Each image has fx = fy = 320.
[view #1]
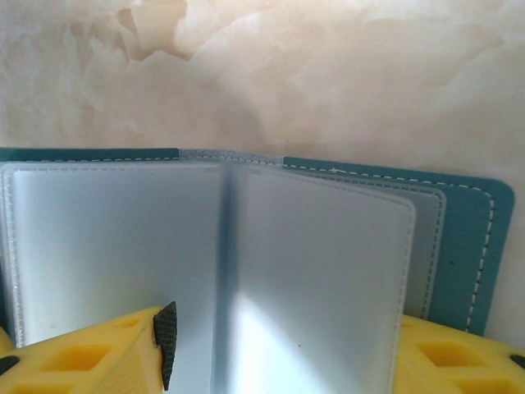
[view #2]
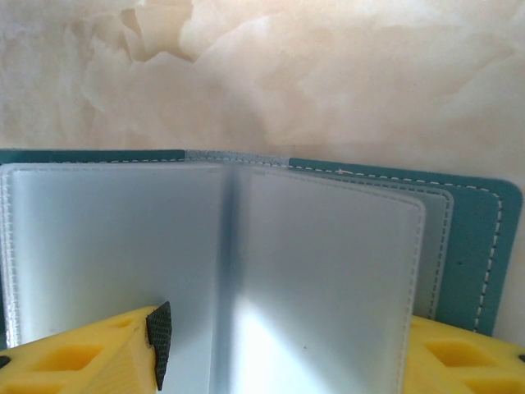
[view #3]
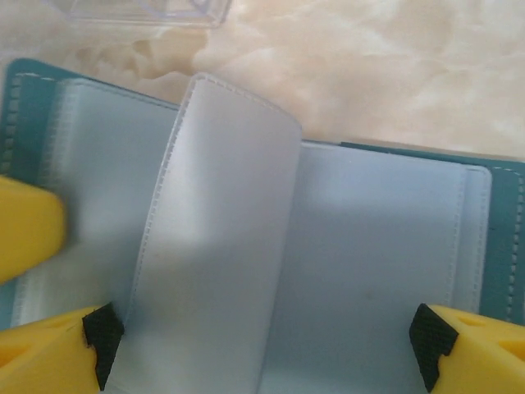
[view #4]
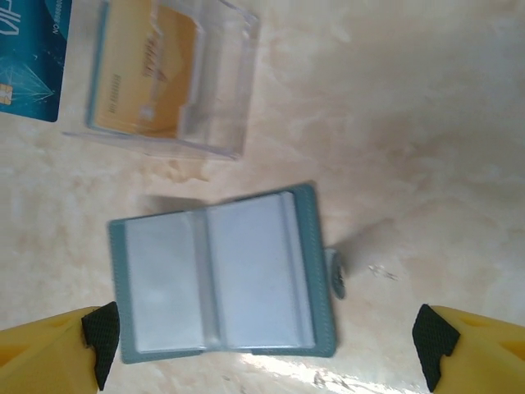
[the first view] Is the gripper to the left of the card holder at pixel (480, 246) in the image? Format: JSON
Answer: {"result": true}
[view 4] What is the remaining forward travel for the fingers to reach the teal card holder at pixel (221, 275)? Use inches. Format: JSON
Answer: {"result_in": 4}
